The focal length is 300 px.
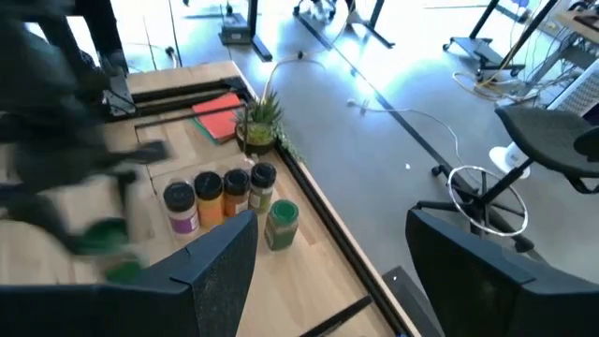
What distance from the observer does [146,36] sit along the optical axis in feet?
7.874

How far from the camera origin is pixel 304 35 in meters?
2.940

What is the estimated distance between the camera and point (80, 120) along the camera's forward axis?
275mm

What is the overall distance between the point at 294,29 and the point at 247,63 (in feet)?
2.650

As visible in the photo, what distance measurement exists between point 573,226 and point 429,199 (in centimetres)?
99.2

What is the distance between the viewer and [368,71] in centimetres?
270.8

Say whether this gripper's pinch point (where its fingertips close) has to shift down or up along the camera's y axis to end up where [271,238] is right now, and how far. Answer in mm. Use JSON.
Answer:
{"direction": "down", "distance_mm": 100}

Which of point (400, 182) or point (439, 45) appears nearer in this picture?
point (400, 182)

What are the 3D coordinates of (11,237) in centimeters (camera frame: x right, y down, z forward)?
(-50.9, 11.8, 52.1)

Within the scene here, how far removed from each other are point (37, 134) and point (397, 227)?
5.329ft

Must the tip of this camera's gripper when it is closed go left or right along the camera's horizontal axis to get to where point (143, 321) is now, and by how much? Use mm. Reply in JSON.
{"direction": "left", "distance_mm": 34}

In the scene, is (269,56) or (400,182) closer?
(400,182)

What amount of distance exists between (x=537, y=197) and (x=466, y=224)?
2.310ft

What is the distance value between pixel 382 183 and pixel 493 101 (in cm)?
170.0

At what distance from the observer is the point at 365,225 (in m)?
1.634

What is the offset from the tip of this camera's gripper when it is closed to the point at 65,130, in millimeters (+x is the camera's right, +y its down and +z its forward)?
(-221, -52, 155)

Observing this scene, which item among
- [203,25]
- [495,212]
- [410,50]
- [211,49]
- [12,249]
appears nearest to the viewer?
[12,249]

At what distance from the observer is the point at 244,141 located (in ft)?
2.263

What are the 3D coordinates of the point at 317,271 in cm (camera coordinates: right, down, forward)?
(2.4, 19.8, 59.0)

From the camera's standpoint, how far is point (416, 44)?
3288 millimetres

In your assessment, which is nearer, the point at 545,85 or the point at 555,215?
the point at 555,215

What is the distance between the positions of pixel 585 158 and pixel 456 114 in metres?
1.357

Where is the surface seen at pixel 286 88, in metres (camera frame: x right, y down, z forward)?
(-0.142, -0.615, 2.315)

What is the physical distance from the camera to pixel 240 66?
240.5cm

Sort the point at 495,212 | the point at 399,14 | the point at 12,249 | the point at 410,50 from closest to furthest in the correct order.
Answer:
the point at 12,249
the point at 495,212
the point at 410,50
the point at 399,14

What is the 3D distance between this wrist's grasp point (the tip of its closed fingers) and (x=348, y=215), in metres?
1.574

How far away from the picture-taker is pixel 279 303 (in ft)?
1.629
